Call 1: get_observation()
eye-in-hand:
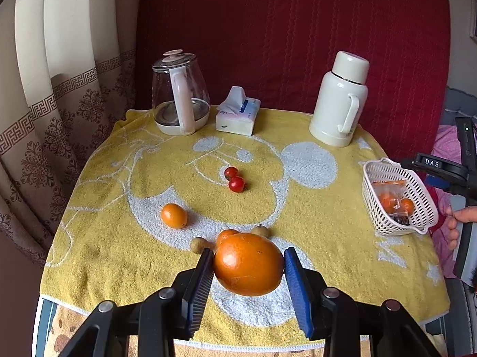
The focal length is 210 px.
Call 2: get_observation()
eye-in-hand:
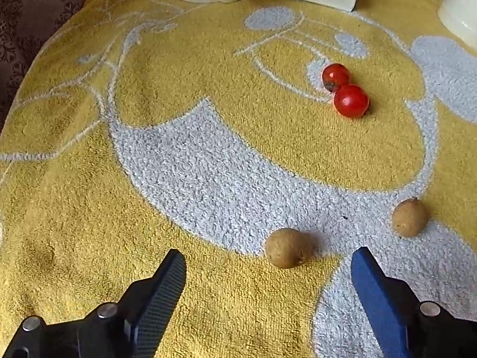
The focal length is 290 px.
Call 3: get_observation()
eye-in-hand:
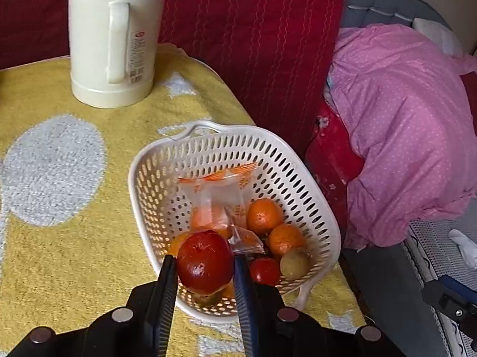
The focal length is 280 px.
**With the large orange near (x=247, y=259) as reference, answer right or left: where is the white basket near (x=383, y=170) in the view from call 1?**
Right.

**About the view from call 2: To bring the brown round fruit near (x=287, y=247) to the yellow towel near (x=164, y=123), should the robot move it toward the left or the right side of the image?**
Left.

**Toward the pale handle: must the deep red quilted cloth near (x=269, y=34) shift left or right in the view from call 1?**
Left.

